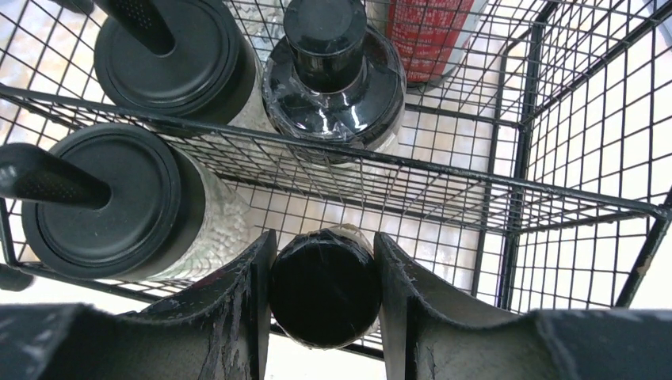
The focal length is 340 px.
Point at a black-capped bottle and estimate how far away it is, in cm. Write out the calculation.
Position in the image: (323, 297)
Edges: (312, 232), (336, 348)
Apparent span = √((336 - 312)² + (348 - 232)²) = 118 px
Real span ≈ 4.0 cm
Depth = focal length × real span / apparent span = 340 × 4.0 / 118 = 11.5 cm
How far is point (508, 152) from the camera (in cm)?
26.6
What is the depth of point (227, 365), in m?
0.072
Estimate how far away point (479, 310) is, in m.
0.071
